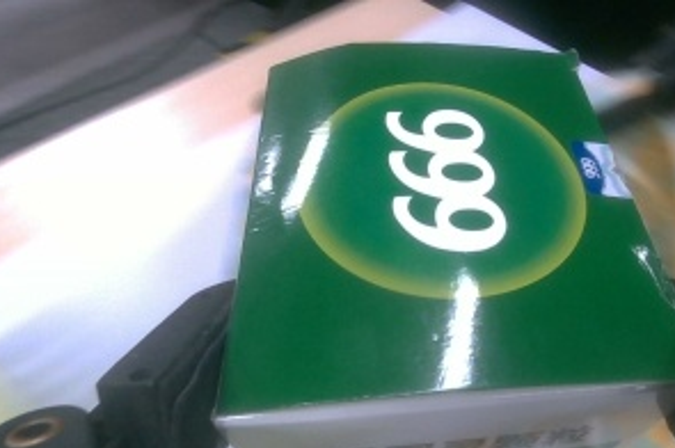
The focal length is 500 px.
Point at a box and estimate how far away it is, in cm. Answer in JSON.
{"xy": [461, 344], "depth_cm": 6.9}
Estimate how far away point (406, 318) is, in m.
0.071
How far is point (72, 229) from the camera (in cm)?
31.2
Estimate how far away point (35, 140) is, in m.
1.232
